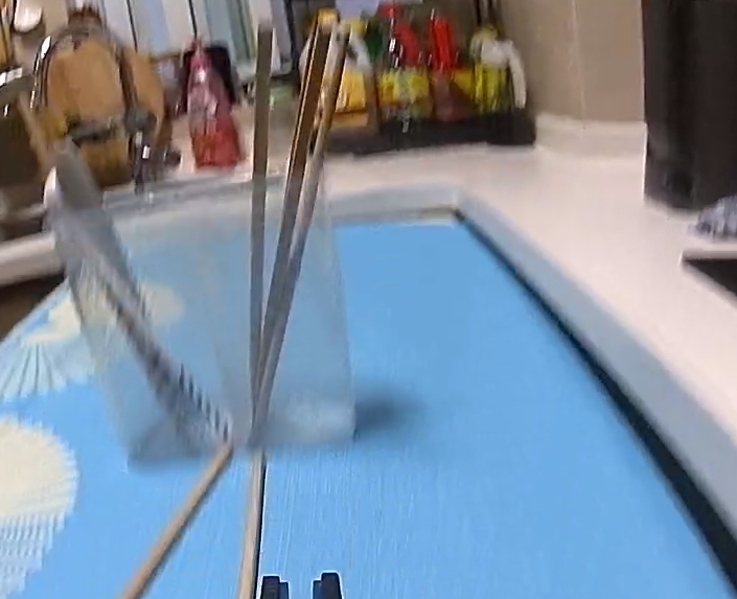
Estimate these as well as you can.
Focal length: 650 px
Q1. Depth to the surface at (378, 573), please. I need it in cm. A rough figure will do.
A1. 26cm

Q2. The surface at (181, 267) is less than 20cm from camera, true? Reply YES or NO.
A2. NO

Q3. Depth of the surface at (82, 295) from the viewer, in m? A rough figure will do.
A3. 0.33m

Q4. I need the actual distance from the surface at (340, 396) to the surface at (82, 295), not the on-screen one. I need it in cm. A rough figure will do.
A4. 15cm

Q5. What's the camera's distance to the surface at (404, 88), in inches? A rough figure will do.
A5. 46in

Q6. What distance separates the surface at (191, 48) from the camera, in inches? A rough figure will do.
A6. 49in

